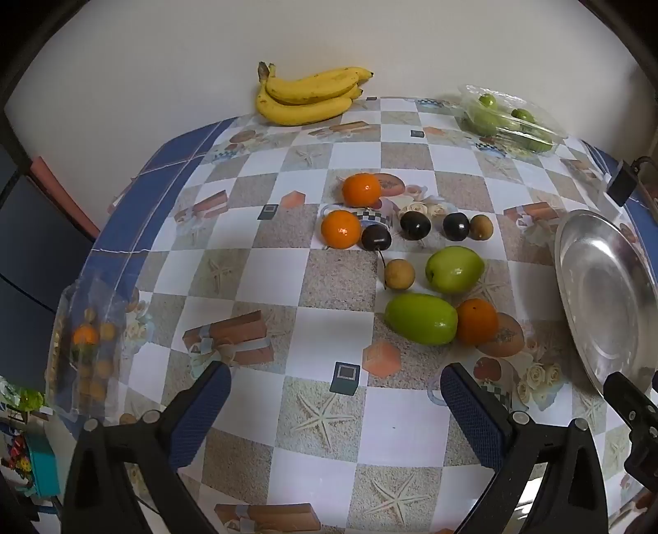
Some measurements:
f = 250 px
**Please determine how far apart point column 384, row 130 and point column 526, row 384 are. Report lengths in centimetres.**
37.0 cm

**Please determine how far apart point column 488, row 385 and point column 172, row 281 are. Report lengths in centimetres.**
34.3 cm

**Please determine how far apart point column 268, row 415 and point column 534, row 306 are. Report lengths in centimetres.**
25.8 cm

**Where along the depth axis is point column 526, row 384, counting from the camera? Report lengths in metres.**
0.155 m

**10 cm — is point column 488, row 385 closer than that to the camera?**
no

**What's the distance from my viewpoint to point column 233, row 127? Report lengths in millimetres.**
417 mm

